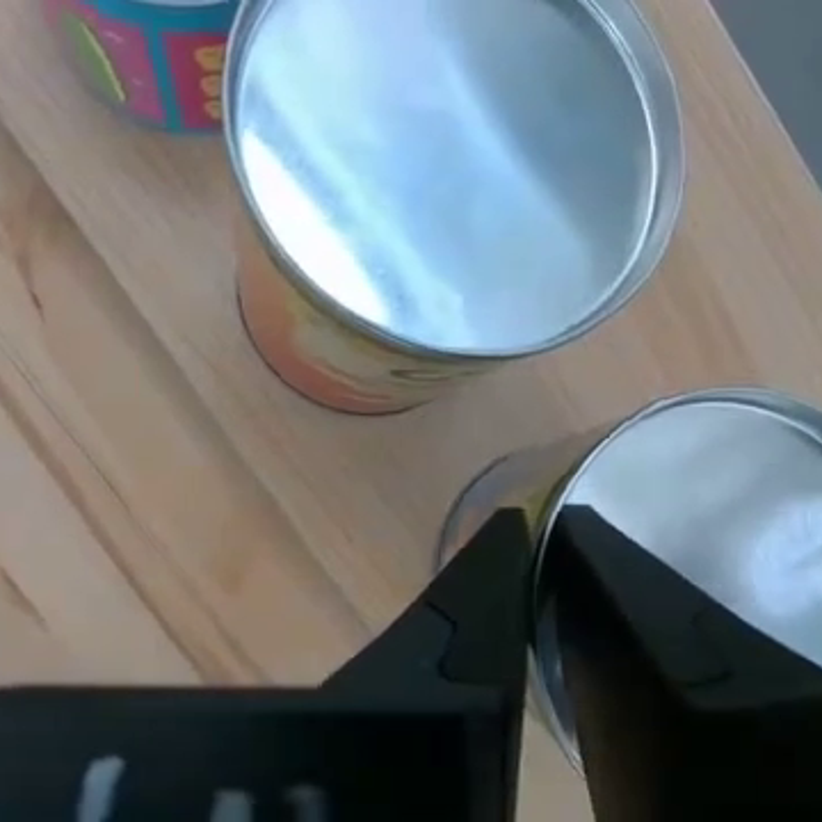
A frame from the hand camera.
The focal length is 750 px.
- Which is horizontally closer to the image's right edge, the larger orange corn-labelled can at 453,186 or the silvery-topped peach-labelled can at 763,549?
- The silvery-topped peach-labelled can
- With y measured upward from the image's bottom edge, is the y of the larger orange corn-labelled can at 453,186 greater than the y of the silvery-topped peach-labelled can at 763,549?
- Yes
- After a horizontal flip of the picture, would the larger orange corn-labelled can at 453,186 sit further to the right or left than the silvery-topped peach-labelled can at 763,549?
- Right
